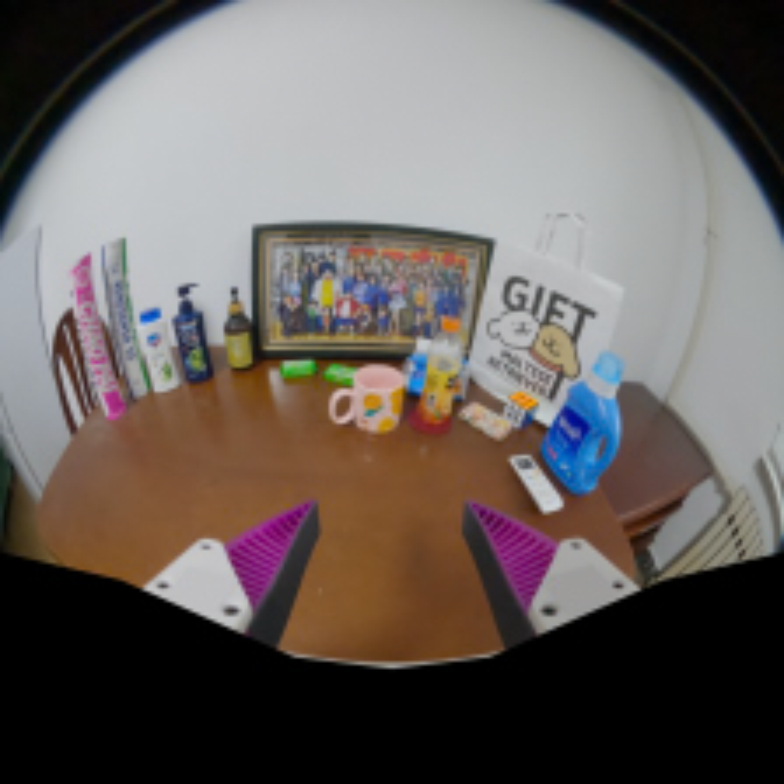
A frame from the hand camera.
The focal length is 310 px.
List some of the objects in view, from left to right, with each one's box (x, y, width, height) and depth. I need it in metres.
white shampoo bottle: [140, 308, 42, 84], 0.554 m
dark blue pump bottle: [172, 284, 42, 98], 0.564 m
brown glass bottle: [224, 287, 28, 84], 0.648 m
framed group photo: [252, 224, 242, 133], 0.722 m
small green packet: [280, 360, 35, 18], 0.701 m
small green packet: [326, 364, 31, 21], 0.704 m
pink mug: [329, 364, 73, 70], 0.526 m
orange drink bottle: [410, 318, 52, 116], 0.581 m
white gift bag: [469, 214, 154, 213], 0.583 m
white remote control: [511, 455, 53, 59], 0.501 m
blue detergent bottle: [539, 350, 84, 144], 0.446 m

